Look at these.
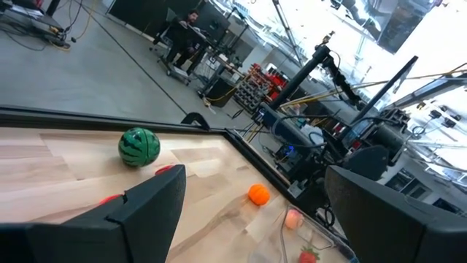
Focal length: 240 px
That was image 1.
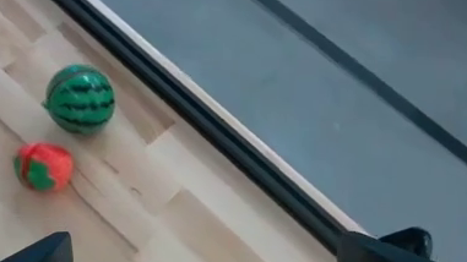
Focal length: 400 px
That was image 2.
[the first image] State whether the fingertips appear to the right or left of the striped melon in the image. Right.
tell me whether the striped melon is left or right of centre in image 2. Left.
